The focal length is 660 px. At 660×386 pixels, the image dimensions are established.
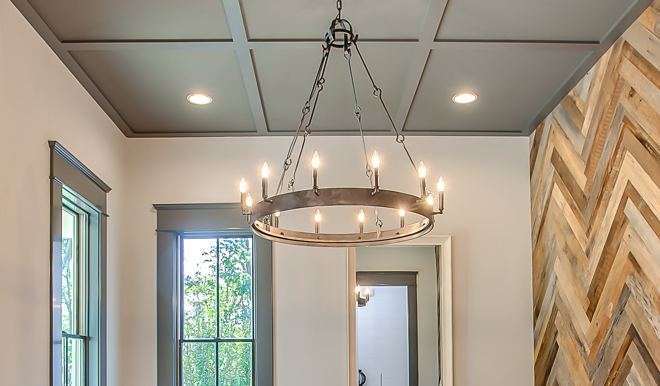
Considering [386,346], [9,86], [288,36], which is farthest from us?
[386,346]

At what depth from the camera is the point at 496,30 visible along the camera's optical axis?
8.97ft

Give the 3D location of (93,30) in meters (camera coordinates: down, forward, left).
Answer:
(-0.66, 2.67, 0.96)

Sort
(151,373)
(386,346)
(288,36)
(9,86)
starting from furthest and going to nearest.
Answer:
(386,346)
(151,373)
(288,36)
(9,86)

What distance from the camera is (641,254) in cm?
262

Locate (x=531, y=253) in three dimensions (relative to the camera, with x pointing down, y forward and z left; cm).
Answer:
(37, 395, -121)

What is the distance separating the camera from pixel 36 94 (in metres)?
2.60

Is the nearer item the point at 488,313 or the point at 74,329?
the point at 74,329

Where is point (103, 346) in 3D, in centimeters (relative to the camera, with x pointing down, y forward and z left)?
(79, 340, 117)

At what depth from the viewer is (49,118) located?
2.73m

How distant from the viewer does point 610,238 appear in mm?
2883

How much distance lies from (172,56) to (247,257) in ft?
4.91

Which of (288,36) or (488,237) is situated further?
(488,237)

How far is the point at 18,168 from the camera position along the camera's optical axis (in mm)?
2410

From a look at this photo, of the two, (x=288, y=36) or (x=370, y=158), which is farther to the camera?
(x=370, y=158)

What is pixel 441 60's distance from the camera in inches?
119

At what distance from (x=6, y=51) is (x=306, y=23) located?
112cm

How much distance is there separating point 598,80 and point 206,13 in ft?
5.83

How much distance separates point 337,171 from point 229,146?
68cm

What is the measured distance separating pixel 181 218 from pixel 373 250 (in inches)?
101

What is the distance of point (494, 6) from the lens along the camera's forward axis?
2.55 m

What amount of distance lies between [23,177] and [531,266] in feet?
9.27

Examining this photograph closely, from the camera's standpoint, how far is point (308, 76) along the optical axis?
3201 mm
